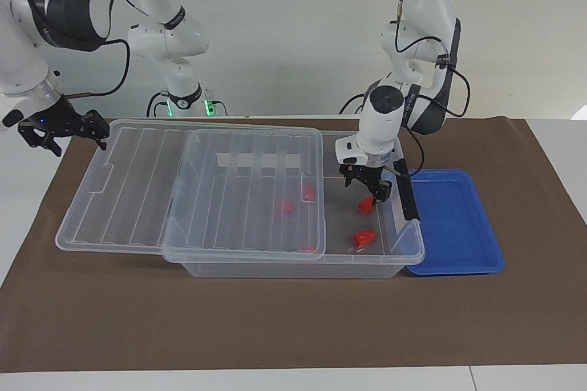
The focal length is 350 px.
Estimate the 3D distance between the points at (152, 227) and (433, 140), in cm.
92.6
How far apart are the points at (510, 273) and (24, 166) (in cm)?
146.4
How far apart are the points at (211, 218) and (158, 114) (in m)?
0.818
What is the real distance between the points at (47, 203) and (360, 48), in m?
1.466
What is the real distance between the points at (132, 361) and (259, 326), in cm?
29.0
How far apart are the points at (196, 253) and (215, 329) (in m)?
0.214
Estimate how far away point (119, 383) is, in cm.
76.0
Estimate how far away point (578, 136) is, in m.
1.239
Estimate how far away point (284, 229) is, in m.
0.785
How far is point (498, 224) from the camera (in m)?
1.011
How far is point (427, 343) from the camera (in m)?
0.819
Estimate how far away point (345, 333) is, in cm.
83.2
